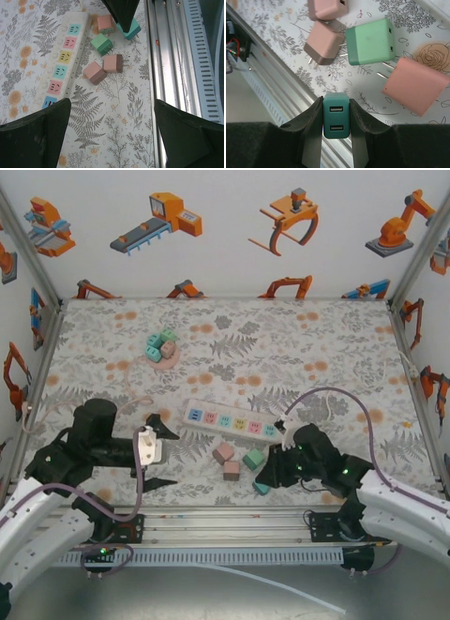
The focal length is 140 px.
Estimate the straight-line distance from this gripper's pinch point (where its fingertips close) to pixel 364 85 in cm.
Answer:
4.6

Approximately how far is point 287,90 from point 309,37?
0.136 m

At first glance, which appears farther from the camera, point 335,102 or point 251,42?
point 251,42

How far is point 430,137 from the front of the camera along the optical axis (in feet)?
0.106

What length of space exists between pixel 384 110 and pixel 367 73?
0.049m

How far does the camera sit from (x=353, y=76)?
0.182 m

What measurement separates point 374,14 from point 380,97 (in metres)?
0.096

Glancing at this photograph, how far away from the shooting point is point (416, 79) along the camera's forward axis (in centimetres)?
11.7

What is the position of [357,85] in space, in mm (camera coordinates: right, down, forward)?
(24, 3, 182)

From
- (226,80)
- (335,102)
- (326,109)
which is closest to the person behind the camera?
(326,109)

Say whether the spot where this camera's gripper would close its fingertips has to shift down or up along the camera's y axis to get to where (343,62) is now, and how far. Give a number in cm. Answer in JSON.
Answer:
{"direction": "up", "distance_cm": 4.8}

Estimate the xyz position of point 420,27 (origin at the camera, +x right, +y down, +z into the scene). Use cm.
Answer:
(7.8, -5.4, 13.1)

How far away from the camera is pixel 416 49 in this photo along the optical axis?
0.446ft

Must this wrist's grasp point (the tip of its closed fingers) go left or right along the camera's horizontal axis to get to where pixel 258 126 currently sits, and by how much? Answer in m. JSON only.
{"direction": "left", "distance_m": 0.018}

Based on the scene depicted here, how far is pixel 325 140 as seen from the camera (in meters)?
0.091

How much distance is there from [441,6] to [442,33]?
0.110ft

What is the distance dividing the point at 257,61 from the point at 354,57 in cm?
28.3

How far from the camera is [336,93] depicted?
148mm

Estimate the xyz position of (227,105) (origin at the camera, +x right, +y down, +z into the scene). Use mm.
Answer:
(-420, 85, 515)

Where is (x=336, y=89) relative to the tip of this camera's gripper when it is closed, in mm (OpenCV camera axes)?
(-2, -11, 54)

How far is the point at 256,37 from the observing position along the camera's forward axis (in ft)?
1.041

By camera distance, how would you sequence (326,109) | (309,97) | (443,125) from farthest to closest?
(309,97)
(326,109)
(443,125)

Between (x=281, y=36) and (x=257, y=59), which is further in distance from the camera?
(x=257, y=59)

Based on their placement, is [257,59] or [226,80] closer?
[257,59]

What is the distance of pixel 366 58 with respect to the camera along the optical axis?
0.459 ft

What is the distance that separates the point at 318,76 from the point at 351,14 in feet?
0.333

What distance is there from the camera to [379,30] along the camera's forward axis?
12.9 cm
